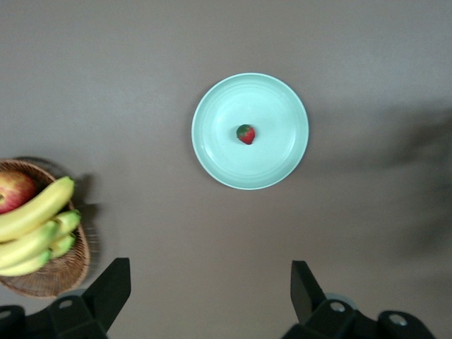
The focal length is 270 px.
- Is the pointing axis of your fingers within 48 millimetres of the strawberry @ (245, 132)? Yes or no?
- No.
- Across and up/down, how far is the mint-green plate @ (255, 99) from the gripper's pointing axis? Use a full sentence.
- The alignment correction needed for the mint-green plate @ (255, 99) in the tool frame is 0.056 metres to the right and 0.161 metres up.
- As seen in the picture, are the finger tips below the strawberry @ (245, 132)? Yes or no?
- Yes.
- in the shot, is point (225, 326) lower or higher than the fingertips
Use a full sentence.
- In the shot, point (225, 326) appears lower than the fingertips.
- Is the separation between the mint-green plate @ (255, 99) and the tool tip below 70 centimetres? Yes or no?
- Yes.
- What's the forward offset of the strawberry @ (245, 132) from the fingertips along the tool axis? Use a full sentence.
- The axial distance from the jaws to the strawberry @ (245, 132) is 0.303 metres.
